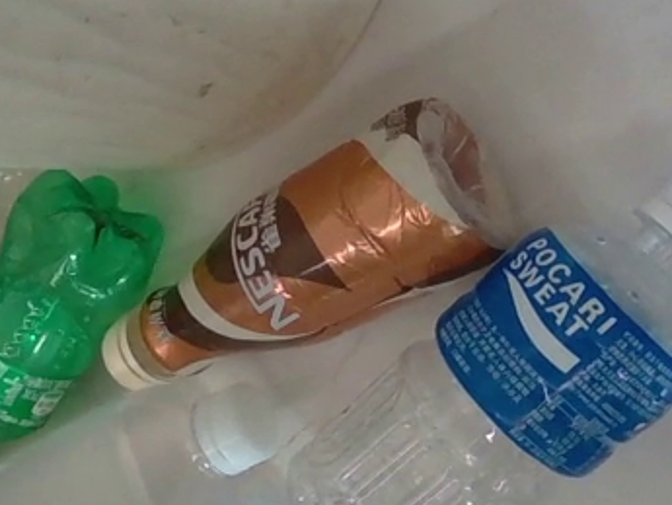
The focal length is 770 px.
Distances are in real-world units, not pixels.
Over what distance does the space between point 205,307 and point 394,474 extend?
86mm

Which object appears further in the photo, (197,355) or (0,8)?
(197,355)

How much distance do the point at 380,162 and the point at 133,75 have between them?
73 mm

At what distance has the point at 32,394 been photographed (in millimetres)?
298

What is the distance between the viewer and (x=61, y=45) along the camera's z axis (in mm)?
169

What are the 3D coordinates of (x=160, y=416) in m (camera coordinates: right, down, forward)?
(-0.065, 0.060, 0.276)

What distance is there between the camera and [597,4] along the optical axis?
262 millimetres

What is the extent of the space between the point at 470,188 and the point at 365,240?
0.035 meters

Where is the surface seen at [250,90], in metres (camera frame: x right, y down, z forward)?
(-0.029, -0.053, 0.255)

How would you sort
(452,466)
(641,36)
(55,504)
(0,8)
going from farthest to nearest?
(55,504)
(641,36)
(452,466)
(0,8)

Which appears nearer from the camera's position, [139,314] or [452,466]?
[452,466]

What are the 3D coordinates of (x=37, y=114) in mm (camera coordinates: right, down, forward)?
(-76, -35, 191)

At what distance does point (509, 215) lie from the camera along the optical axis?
254mm

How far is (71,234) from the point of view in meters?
0.281

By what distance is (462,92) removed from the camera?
10.94 inches

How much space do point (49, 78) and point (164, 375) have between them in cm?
14.4

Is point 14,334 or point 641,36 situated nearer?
point 641,36

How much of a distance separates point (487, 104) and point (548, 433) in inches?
4.73

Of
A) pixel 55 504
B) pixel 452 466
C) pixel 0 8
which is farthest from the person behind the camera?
pixel 55 504

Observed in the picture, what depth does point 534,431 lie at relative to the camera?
0.688ft

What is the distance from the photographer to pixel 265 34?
23.2cm

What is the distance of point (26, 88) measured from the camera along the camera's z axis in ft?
0.579
